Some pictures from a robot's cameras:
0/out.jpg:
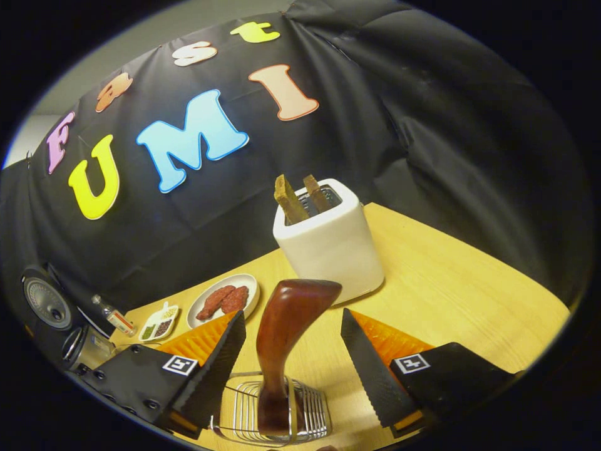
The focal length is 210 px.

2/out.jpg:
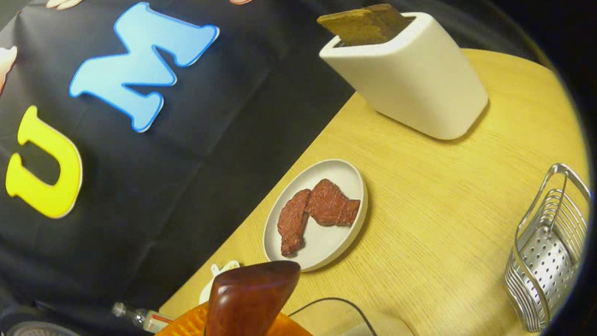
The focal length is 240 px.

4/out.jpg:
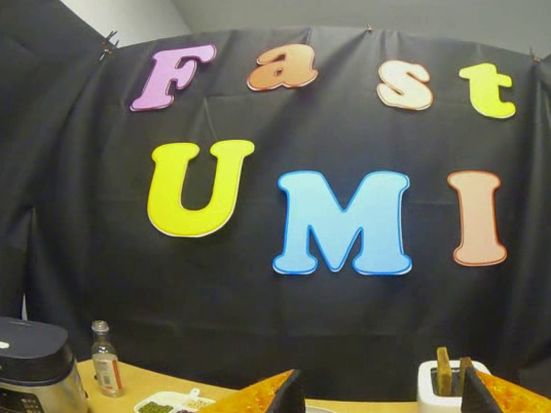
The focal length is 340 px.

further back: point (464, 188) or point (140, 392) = point (464, 188)
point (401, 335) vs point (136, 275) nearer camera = point (401, 335)
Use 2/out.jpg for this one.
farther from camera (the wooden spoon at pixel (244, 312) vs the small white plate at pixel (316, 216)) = small white plate
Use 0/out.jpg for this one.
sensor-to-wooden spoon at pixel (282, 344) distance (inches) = 3
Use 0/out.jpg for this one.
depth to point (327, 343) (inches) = 9
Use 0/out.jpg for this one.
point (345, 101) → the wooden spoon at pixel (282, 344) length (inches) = 31
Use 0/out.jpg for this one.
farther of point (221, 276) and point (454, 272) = point (221, 276)
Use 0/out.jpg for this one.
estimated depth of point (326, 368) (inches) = 7
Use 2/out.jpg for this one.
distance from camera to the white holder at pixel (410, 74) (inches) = 8
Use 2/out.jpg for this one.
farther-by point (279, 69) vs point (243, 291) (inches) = 19
